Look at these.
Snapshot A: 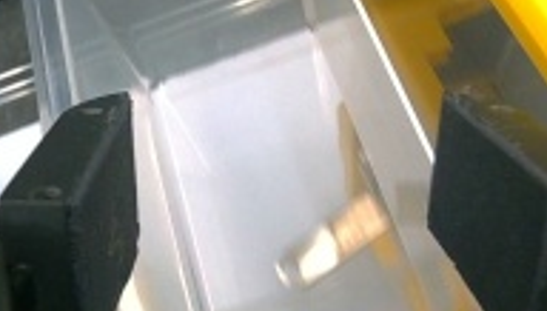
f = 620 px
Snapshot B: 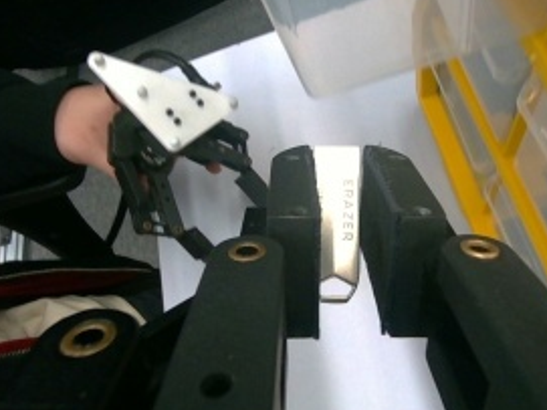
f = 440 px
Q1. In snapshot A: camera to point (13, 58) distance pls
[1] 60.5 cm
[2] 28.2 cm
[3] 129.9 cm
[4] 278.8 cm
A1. [3]

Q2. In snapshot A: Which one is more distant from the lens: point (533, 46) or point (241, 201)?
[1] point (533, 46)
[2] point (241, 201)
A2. [2]

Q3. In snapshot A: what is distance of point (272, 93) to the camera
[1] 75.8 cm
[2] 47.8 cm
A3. [2]

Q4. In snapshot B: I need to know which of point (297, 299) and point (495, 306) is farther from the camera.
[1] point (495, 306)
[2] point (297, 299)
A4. [2]

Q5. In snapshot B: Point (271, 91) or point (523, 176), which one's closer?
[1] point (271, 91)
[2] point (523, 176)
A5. [2]

